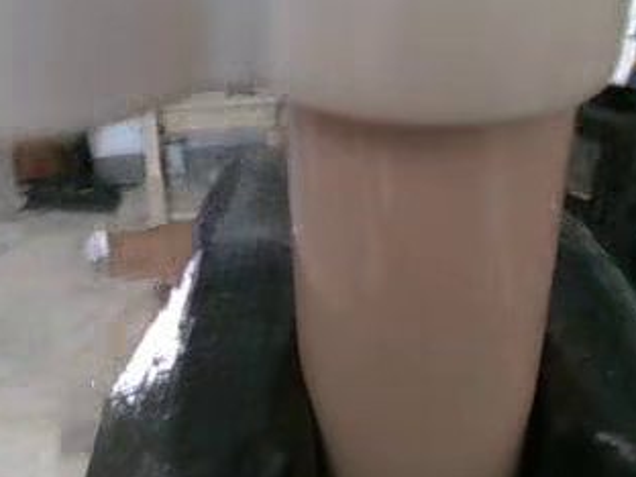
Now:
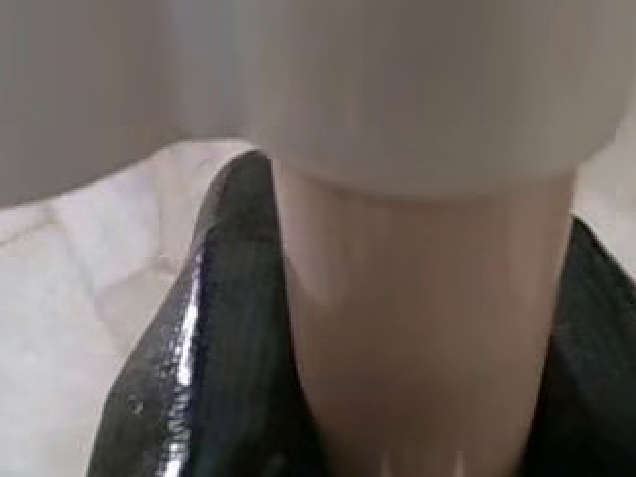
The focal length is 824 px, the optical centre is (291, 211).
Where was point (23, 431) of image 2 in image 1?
out of view
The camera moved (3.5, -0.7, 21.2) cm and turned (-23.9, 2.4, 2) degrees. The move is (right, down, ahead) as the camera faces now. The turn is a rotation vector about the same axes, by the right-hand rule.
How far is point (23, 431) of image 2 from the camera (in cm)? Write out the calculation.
Same point in image 1: out of view, so can't triangulate
Estimated depth ≈ 78.2 cm
